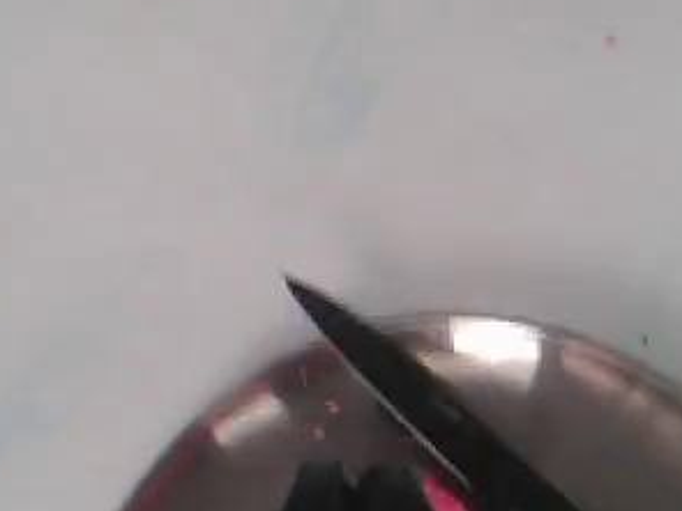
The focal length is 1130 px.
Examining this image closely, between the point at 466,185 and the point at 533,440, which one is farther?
the point at 466,185

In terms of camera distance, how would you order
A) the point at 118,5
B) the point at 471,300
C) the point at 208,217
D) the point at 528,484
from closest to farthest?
the point at 528,484, the point at 471,300, the point at 208,217, the point at 118,5

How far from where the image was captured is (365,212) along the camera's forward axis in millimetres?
504

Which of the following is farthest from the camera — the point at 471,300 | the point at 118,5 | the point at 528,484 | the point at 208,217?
the point at 118,5

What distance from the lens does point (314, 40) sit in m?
0.576

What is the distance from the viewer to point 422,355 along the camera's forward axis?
1.459 ft

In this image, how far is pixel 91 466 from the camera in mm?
467

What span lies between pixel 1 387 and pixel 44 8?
24.7cm

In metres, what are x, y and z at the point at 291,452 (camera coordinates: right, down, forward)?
(-0.019, 0.076, 0.436)

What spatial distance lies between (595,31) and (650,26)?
0.025 metres

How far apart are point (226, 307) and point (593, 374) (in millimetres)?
163

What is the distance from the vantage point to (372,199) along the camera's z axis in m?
0.507

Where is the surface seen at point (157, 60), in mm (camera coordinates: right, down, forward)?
(-97, -103, 598)

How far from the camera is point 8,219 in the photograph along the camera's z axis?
22.00 inches

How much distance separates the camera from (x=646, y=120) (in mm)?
493

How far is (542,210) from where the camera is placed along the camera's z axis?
479mm

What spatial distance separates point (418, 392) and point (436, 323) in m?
0.033

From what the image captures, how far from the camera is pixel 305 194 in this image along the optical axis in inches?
20.46

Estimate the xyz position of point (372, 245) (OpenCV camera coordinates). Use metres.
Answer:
(0.014, -0.005, 0.492)

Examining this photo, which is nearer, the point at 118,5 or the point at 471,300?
the point at 471,300

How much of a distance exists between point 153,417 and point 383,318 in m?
0.104

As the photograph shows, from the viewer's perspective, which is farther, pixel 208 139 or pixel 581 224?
pixel 208 139

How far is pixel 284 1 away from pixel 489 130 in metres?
0.153
